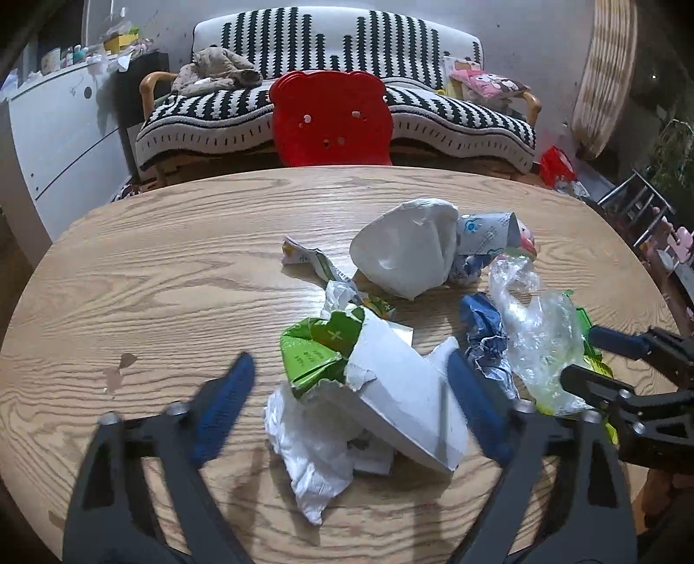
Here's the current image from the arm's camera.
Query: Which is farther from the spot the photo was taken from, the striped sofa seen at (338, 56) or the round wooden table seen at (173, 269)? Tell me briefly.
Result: Probably the striped sofa.
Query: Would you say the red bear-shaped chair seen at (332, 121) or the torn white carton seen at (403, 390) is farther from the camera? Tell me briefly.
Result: That would be the red bear-shaped chair.
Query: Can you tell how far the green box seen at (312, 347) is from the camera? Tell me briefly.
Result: I'd say 0.107 m.
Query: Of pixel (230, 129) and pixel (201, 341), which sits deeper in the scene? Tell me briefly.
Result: Pixel (230, 129) lies farther out.
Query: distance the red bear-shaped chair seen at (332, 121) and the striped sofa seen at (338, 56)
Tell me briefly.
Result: 0.800 m or so.
